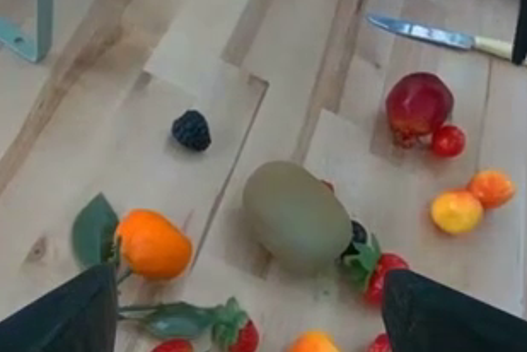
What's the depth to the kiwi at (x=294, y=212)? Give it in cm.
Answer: 31.9 cm, roughly.
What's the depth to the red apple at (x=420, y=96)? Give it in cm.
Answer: 40.2 cm, roughly.
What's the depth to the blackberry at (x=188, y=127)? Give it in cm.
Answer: 35.7 cm, roughly.
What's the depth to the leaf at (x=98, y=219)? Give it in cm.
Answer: 32.1 cm, roughly.
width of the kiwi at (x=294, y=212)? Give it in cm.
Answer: Something like 7.0 cm.
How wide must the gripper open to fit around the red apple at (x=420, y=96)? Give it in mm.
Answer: Looks like 48 mm.
